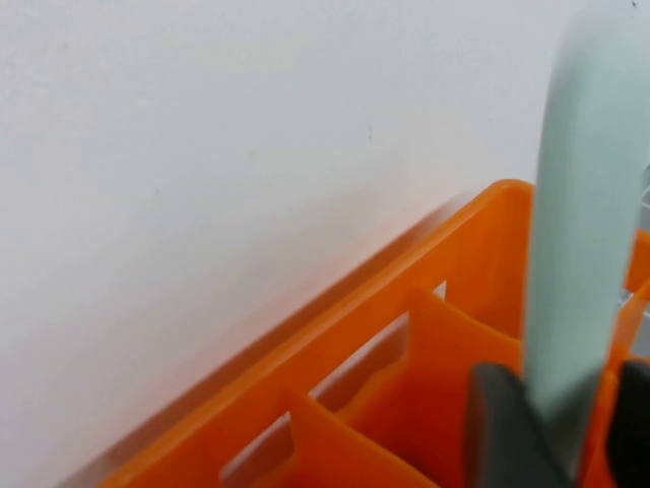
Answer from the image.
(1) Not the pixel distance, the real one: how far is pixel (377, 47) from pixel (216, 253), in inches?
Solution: 3.5 inches.
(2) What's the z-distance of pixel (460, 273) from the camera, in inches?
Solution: 10.5 inches.
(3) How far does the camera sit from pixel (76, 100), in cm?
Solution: 14.3 centimetres.
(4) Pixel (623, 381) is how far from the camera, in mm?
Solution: 108 millimetres.
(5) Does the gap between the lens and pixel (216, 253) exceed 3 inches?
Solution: Yes.
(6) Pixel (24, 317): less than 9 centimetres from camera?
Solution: No.
